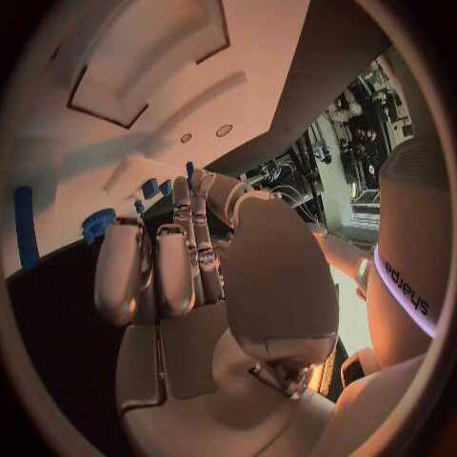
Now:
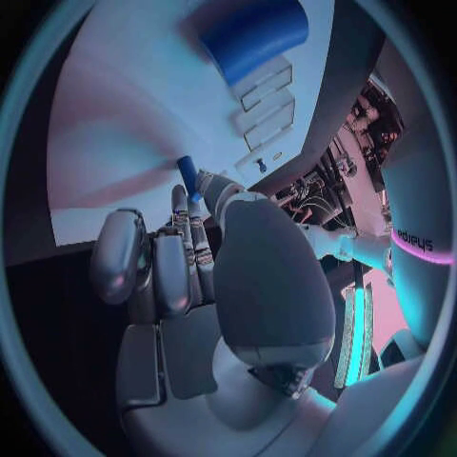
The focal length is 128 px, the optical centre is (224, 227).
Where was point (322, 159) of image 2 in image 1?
[297, 142]
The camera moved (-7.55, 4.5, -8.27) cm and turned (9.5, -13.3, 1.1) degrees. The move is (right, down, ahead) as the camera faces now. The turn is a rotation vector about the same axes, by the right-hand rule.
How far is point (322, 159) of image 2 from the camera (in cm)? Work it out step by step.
Same point in image 1: (297, 142)
Lens distortion: too large to triangulate
Estimated depth ≈ 49.1 cm
